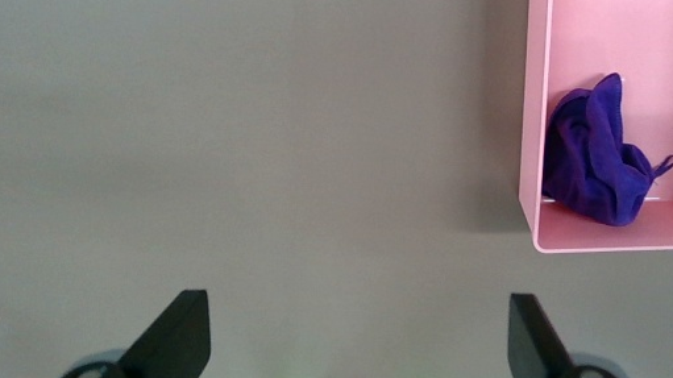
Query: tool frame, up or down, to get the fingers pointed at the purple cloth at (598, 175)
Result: down
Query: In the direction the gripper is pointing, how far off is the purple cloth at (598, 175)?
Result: about 36.1 cm
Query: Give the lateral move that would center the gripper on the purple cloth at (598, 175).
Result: 22.3 cm to the right
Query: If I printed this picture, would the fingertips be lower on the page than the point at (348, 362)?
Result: no
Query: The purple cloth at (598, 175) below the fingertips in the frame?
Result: no
